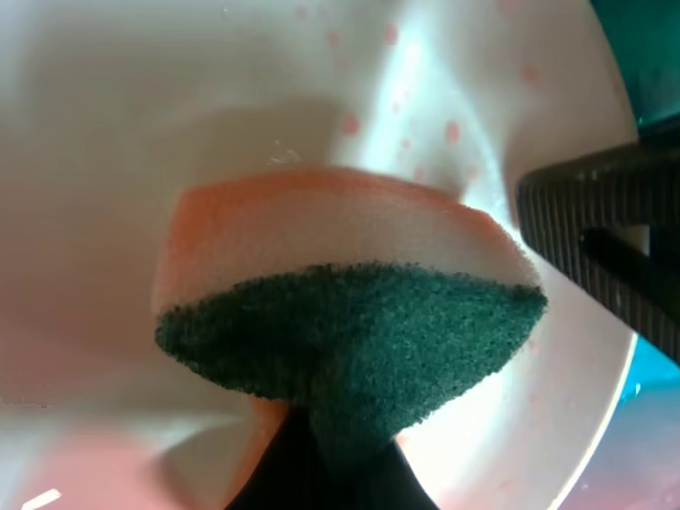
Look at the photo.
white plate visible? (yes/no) yes
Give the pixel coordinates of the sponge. x=344, y=326
